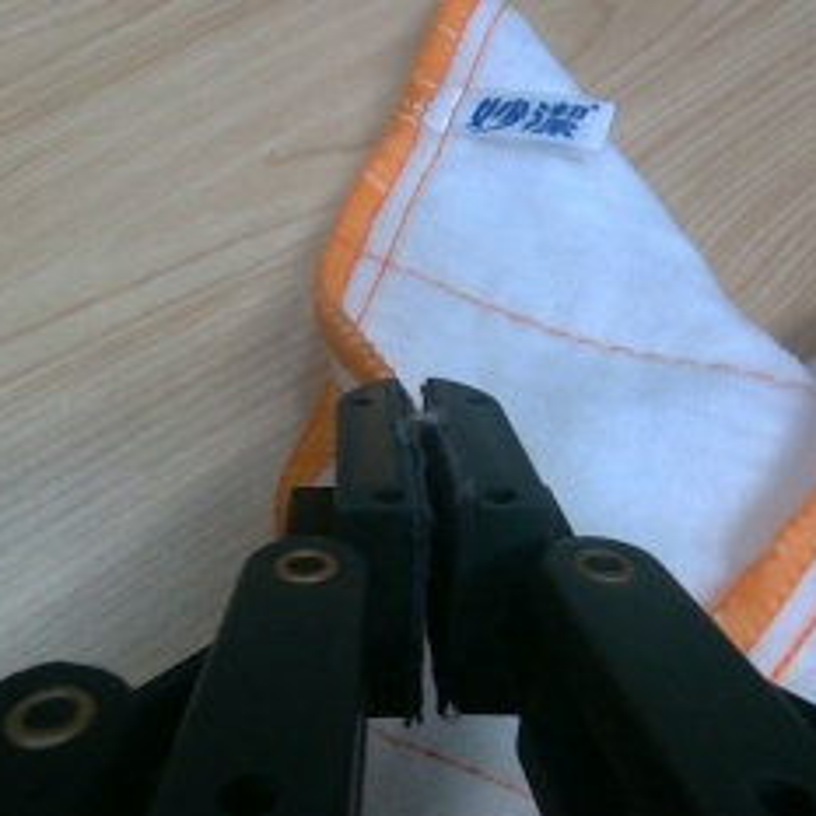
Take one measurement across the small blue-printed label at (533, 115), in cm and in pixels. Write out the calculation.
Real span ≈ 2.6 cm
Edge pixels: (472, 108), (607, 125)
Span in the image = √((607 − 472)² + (125 − 108)²) = 136 px
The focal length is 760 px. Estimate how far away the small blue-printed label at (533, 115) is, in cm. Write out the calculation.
Depth = focal length × real span / span in the image = 760 × 2.6 / 136 = 14.5 cm
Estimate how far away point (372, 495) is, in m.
0.08
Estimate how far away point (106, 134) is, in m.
0.16
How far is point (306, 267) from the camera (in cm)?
15.2
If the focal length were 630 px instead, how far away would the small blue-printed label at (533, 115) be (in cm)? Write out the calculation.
Depth = focal length × real span / span in the image = 630 × 2.6 / 136 = 12.0 cm
